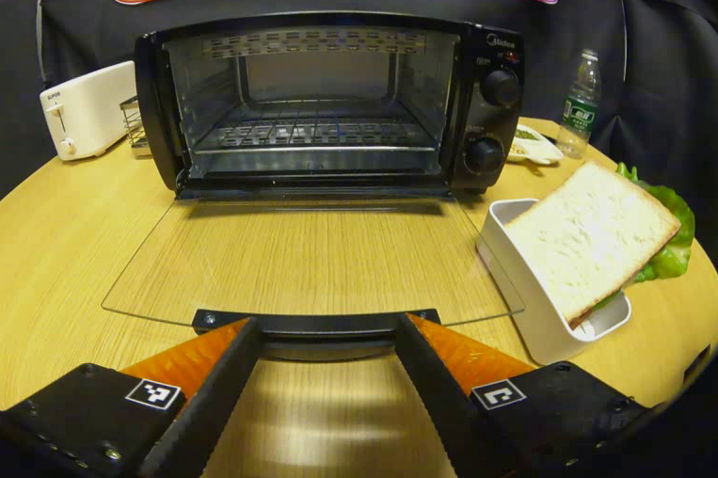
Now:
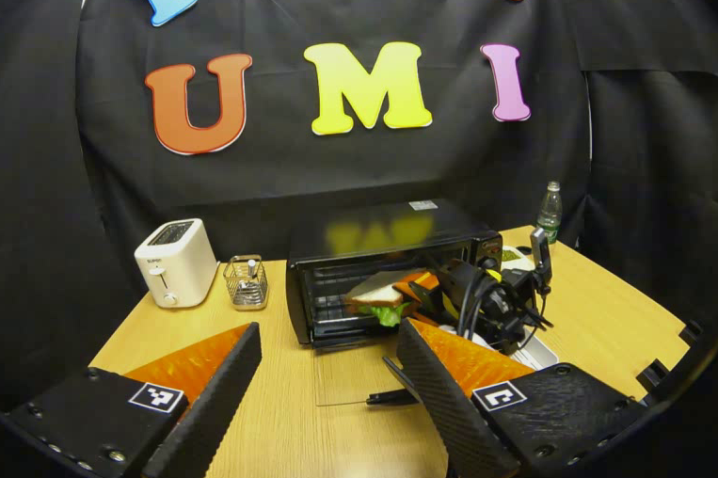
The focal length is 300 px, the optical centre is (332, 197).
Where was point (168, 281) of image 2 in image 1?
[67, 124]
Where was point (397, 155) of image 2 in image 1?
[384, 0]
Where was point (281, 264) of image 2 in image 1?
hidden
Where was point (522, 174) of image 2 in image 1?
[545, 63]
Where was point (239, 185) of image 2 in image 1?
hidden
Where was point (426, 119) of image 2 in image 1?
out of view
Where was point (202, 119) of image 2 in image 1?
out of view
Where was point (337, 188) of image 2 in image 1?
hidden
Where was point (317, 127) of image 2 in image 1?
out of view
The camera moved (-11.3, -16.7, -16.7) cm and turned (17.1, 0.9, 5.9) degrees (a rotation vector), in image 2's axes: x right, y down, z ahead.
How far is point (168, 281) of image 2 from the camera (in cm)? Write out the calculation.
Match in image 1: (67, 124)
Lens distortion: too large to triangulate
Depth ≈ 50.5 cm
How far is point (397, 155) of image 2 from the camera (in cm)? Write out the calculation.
Match in image 1: (384, 0)
Lens distortion: too large to triangulate
Depth ≈ 76.9 cm
